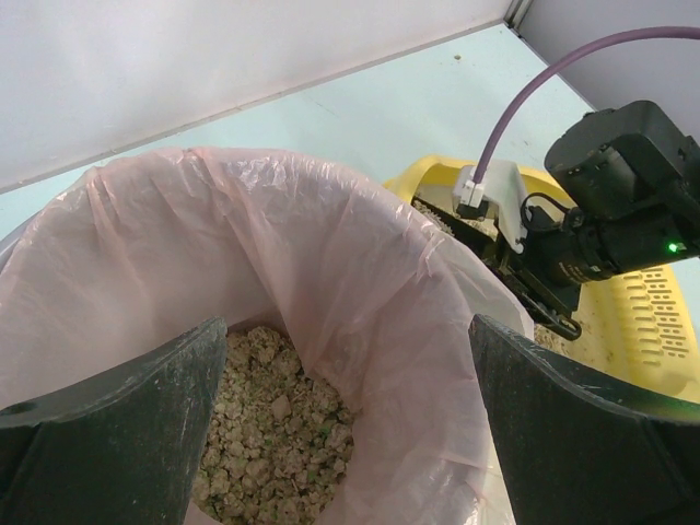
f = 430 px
* **the yellow tray at pixel column 638, row 339 ahead of fingertips along the approach axis:** 138 mm
* **the pink bag at pixel column 168, row 240 depth from viewpoint:** 231 mm
